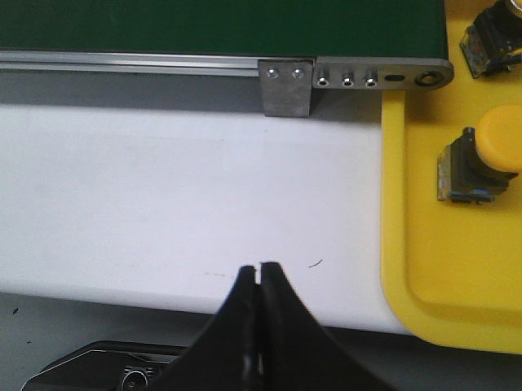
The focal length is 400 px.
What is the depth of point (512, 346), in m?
0.219
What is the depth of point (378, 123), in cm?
29.6
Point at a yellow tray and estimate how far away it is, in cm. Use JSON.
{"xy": [452, 265], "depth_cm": 25.9}
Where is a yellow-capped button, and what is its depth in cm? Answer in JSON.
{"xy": [499, 129], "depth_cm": 20.7}
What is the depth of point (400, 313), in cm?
23.0
